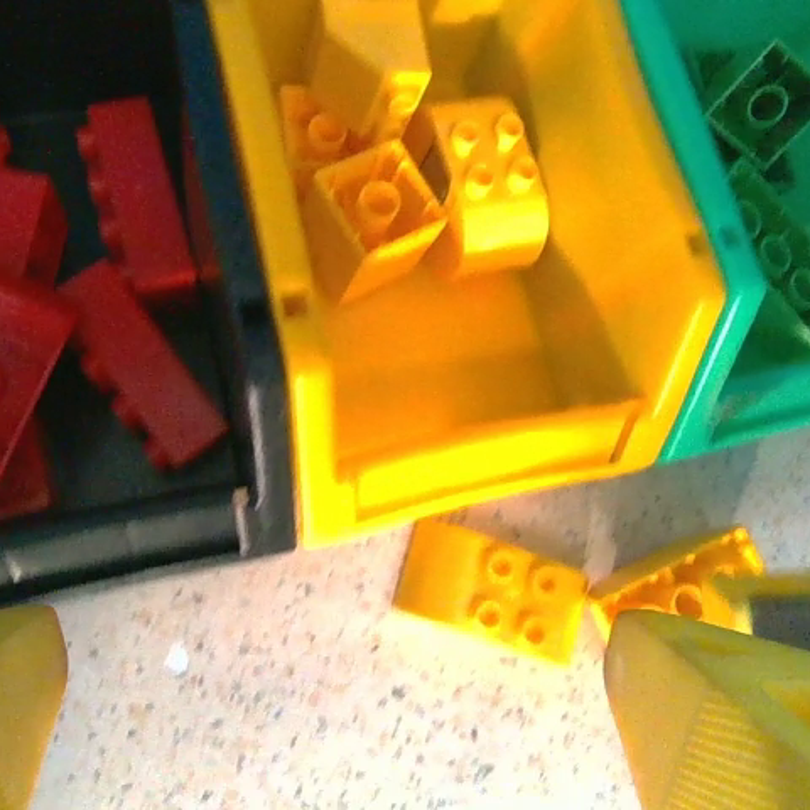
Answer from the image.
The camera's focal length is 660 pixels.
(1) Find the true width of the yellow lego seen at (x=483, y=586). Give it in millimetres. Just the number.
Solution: 30
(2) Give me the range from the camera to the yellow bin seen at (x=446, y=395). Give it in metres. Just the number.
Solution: 0.236
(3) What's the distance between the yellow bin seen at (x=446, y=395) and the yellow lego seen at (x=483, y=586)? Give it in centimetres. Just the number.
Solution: 6.7
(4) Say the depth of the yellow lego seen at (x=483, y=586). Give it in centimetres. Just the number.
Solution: 20.9
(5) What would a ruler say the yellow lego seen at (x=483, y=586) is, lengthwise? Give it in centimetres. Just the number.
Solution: 5.9
